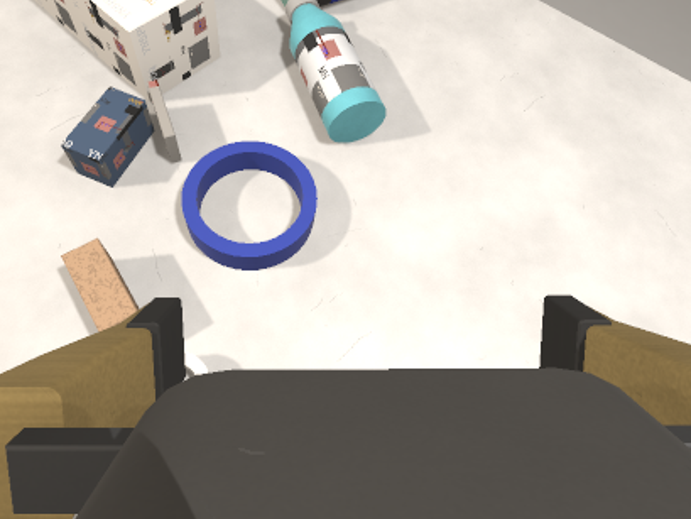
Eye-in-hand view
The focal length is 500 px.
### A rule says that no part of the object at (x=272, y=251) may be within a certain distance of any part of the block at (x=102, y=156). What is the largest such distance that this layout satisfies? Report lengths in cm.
5.4

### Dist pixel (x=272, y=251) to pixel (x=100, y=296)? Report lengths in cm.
11.0

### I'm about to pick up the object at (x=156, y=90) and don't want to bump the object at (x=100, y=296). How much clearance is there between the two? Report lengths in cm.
8.8

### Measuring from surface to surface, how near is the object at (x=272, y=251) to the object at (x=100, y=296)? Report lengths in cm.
5.4

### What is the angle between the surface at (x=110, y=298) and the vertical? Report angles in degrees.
90

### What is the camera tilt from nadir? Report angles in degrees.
25

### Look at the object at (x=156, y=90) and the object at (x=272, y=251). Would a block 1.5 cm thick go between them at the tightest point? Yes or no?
Yes.

